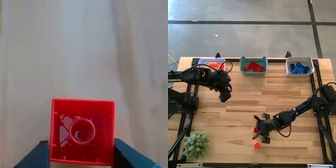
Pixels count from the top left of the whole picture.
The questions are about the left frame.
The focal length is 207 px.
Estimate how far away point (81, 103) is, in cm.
9.7
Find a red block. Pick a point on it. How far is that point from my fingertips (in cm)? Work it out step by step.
Where the fingertips would meet: pixel (78, 149), depth ≈ 10.9 cm
Red block: pixel (81, 131), depth ≈ 9.8 cm
Ahead = object depth - fingertip depth = 9.8 - 10.9 = -1.1 cm
Right of the fingertips ≈ 0.0 cm
Down from the fingertips ≈ -1.0 cm
Straight-line distance = √(ahead² + right² + down²) = √((-1.1)² + 0.0² + (-1.0)²) = 1.5 cm
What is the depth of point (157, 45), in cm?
13.4
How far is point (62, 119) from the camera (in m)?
0.099
